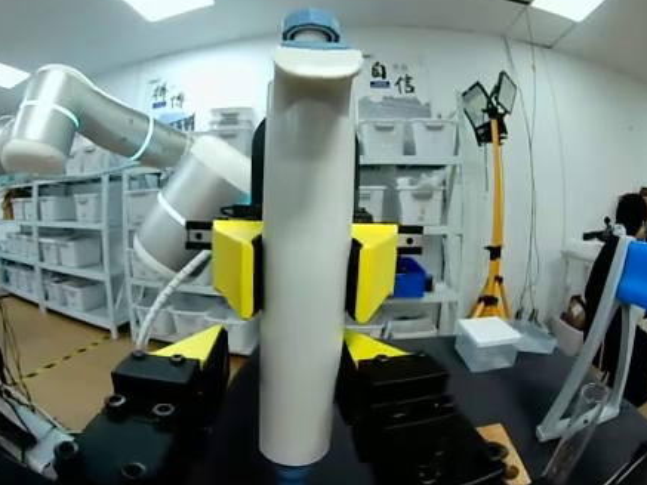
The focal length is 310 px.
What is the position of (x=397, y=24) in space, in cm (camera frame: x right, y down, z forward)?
(70.3, -182.7, 214.7)

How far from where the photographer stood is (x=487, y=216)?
2245mm

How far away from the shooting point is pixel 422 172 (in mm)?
2041

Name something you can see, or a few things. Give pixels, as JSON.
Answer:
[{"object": "pipette", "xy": [308, 256]}]

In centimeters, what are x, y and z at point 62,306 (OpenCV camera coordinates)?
(-245.3, 69.5, 218.4)

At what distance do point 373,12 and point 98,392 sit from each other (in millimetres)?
3309

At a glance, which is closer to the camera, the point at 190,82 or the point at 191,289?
the point at 191,289

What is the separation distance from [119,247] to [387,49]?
2837mm

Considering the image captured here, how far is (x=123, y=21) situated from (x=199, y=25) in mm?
676

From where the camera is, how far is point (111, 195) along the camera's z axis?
2.079m

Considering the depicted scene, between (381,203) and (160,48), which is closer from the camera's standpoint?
(381,203)

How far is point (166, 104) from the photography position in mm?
2402

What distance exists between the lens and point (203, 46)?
2328 millimetres

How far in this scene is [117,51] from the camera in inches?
82.63

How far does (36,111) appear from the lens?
0.944 feet

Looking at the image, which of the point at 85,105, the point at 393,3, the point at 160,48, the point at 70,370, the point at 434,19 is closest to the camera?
the point at 85,105

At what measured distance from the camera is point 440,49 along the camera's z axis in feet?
7.085

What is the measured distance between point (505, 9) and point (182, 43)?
2874 millimetres
